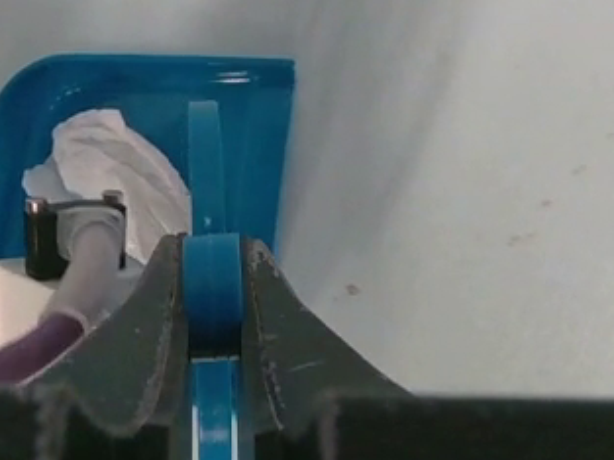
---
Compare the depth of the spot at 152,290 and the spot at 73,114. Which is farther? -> spot at 73,114
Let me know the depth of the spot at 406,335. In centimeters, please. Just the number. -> 26.9
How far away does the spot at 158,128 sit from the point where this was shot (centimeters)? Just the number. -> 29.1
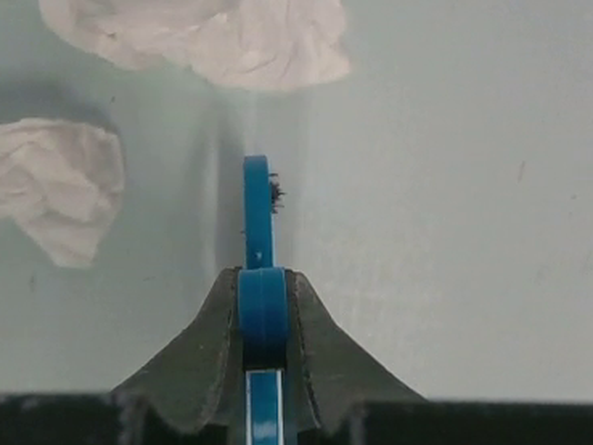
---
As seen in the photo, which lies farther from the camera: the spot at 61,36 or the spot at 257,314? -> spot at 61,36
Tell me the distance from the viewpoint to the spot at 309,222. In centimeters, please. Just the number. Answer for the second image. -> 26.0
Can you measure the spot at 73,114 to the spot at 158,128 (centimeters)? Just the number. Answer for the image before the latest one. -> 3.9
